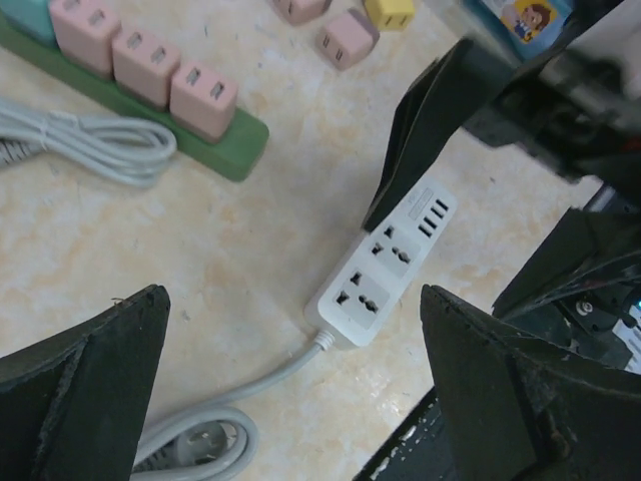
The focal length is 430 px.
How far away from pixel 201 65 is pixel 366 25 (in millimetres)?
195

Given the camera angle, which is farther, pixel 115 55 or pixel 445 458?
pixel 445 458

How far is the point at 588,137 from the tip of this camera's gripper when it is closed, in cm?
14.9

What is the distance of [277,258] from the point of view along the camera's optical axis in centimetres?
34.1

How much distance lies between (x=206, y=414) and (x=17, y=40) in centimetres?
30.1

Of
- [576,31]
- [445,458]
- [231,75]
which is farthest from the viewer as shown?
[231,75]

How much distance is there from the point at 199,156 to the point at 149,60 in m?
0.083

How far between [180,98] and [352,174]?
164mm

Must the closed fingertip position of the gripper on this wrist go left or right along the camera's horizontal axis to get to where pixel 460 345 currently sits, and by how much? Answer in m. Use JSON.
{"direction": "right", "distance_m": 0.046}

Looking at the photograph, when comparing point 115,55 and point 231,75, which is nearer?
point 115,55

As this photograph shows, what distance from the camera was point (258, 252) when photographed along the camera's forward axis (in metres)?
0.337

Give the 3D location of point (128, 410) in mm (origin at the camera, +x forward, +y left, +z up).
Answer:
(111, 51, -45)

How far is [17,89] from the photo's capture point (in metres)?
0.314

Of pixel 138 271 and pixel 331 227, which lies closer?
pixel 138 271

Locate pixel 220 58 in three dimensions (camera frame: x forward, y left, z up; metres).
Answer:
(0.381, 0.090, 0.163)

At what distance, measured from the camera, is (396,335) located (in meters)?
0.353

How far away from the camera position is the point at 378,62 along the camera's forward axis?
17.25 inches

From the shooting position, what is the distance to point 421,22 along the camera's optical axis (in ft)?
1.562

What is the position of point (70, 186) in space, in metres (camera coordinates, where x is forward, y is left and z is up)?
(0.305, 0.184, 0.039)

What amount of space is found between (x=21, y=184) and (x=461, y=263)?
14.13 inches

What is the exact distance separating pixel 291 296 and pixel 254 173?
0.106 m

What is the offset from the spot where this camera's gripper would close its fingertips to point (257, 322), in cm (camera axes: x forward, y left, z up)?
(17.1, 3.7, -4.1)

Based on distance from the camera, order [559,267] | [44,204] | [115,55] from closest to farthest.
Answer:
[559,267] → [115,55] → [44,204]

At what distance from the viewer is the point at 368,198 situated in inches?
15.12

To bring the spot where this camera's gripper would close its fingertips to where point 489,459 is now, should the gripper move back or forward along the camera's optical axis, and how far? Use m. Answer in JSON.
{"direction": "back", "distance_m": 0.049}

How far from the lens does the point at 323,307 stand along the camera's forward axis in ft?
1.009

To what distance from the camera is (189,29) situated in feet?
1.247
